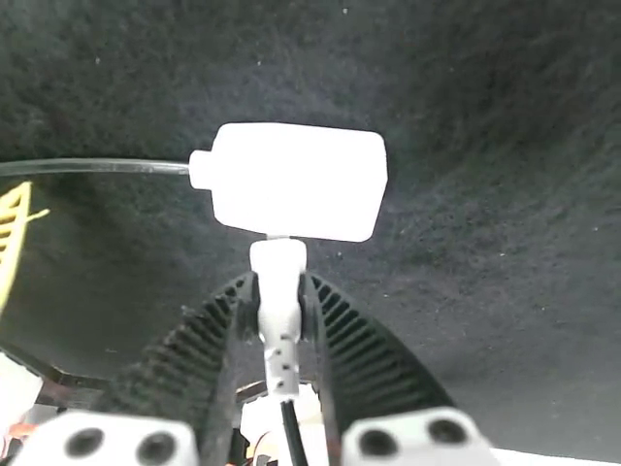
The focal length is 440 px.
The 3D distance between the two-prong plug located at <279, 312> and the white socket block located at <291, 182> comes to 3.7 cm.
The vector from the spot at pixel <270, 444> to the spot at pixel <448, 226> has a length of 18.1 cm.
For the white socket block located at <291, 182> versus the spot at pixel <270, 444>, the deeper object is the spot at pixel <270, 444>.
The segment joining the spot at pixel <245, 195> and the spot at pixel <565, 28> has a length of 8.9 cm.
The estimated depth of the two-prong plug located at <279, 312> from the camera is 12.5 cm.
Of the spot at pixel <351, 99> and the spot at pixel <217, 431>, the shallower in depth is the spot at pixel <217, 431>.
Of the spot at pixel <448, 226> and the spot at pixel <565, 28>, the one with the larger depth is the spot at pixel <448, 226>.
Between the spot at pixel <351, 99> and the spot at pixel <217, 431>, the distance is 8.6 cm.
